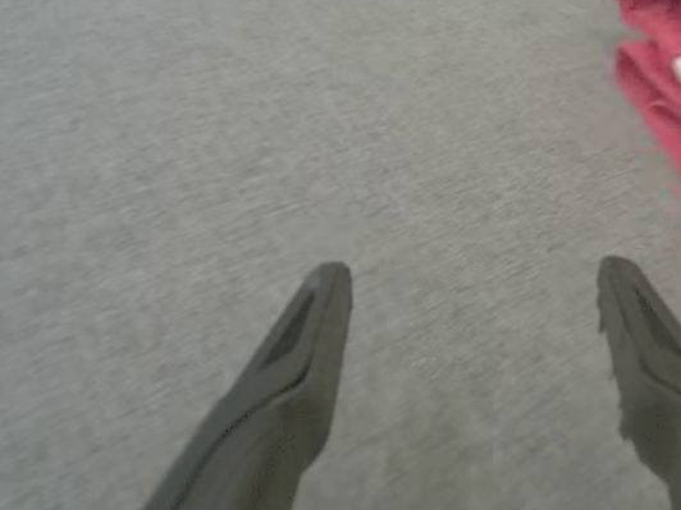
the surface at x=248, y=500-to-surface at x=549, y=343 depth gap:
2.3 inches
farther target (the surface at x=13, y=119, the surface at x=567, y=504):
the surface at x=13, y=119
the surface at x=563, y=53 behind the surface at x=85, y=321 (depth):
2.7 inches
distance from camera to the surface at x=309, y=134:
6.7 inches
